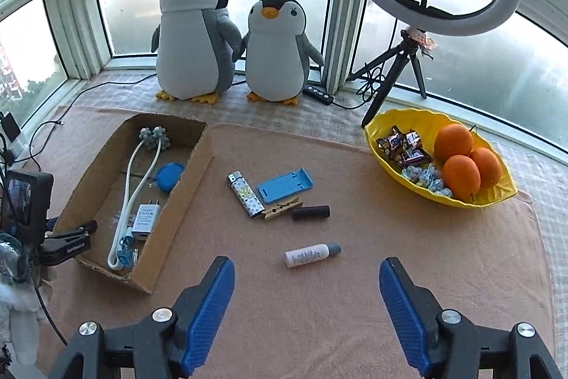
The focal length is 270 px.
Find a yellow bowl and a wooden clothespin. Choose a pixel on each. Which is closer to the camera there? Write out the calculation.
Yellow bowl: at (426, 123), depth ≈ 48.7 cm
Wooden clothespin: at (276, 209), depth ≈ 37.5 cm
Depths: 37.5 < 48.7
Closer to the camera: wooden clothespin
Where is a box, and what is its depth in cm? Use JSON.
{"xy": [99, 193], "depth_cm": 34.8}
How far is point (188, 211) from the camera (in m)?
0.372
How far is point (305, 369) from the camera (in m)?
0.266
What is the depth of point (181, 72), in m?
0.470
